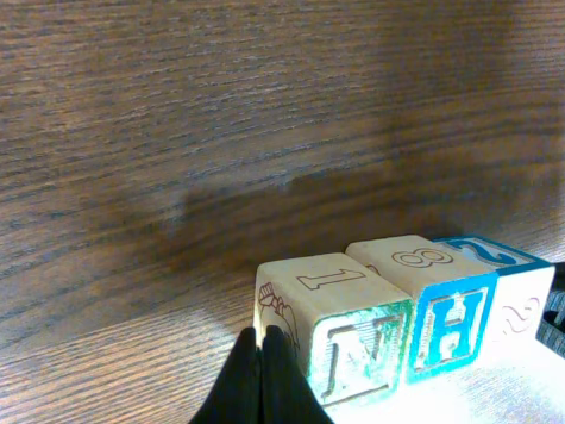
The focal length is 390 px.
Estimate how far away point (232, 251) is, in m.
0.10
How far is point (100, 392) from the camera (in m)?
0.10
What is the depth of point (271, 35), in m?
0.09
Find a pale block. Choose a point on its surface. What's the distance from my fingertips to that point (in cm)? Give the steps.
Where the fingertips would meet: pixel (261, 347), depth ~ 9.5 cm
Pale block: pixel (447, 281), depth ~ 10.1 cm
Forward = object depth - fingertip depth = 10.1 - 9.5 = 0.6 cm
Right of the fingertips ~ 4.9 cm
Down from the fingertips ~ -1.5 cm
Distance = sqrt(forward**2 + right**2 + down**2) = sqrt(0.6**2 + 4.9**2 + (-1.5)**2) = 5.2 cm
